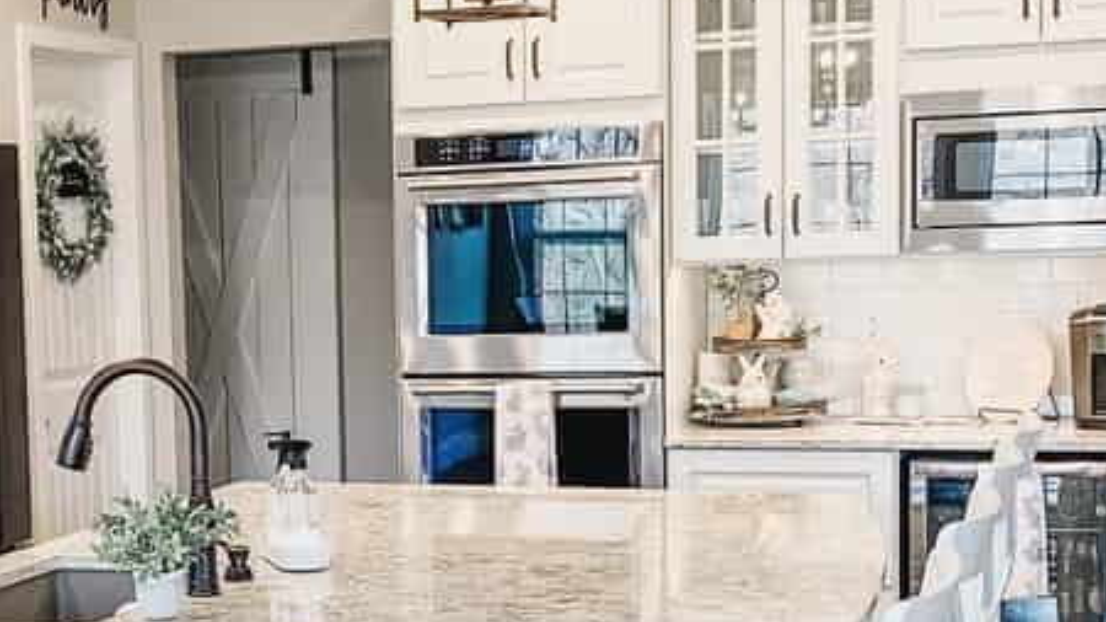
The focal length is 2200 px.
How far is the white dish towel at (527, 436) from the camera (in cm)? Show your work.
Edge pixels: (524, 381), (528, 492)
Physical size ≈ 31.1 cm
Size in the image = sqrt((528 - 524)^2 + (492 - 381)^2) = 111 px
Distance = focal length * physical size / size in the image = 2200 * 31.1 / 111 = 616.4 cm
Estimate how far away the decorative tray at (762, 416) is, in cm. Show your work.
Edge pixels: (687, 418), (821, 415)
Physical size ≈ 37.4 cm
Size in the image = sqrt((821 - 687)^2 + (418 - 415)^2) = 134 px
Distance = focal length * physical size / size in the image = 2200 * 37.4 / 134 = 614.0 cm
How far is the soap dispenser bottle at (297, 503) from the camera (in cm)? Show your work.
Edge pixels: (292, 433), (292, 574)
Physical size ≈ 25.1 cm
Size in the image = 574 - 433 = 141 px
Distance = focal length * physical size / size in the image = 2200 * 25.1 / 141 = 391.6 cm
